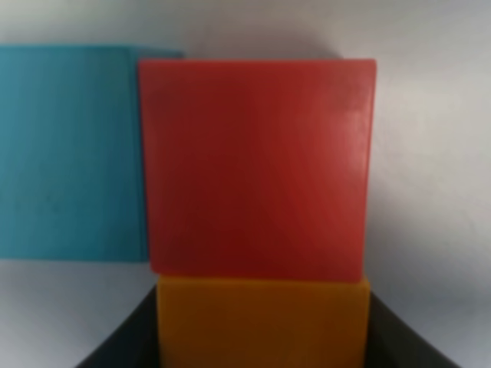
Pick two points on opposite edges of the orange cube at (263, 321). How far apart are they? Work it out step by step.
Physical size ~ 4.1 cm
Edges: (158, 321), (367, 321)
Size in the image = 367 - 158 = 209 px
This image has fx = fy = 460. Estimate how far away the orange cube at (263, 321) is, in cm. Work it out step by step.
Depth = focal length * physical size / size in the image = 460 * 4.1 / 209 = 9.0 cm
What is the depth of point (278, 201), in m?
0.088
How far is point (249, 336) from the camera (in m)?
0.092
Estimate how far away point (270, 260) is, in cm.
9.0
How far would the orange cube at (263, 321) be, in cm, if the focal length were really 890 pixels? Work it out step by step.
Depth = focal length * physical size / size in the image = 890 * 4.1 / 209 = 17.5 cm
